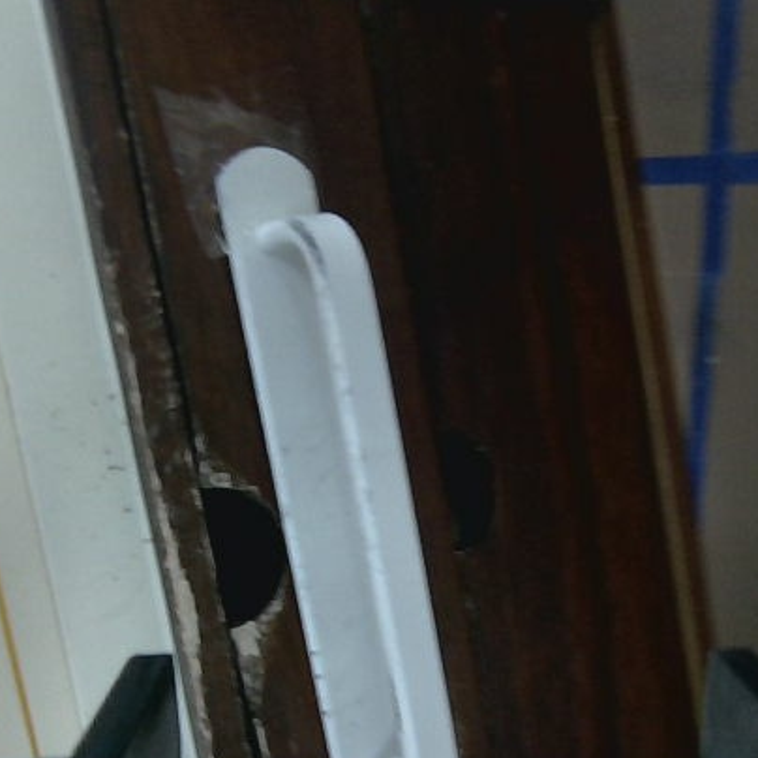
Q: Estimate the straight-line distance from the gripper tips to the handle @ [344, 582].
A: ~3.7 in
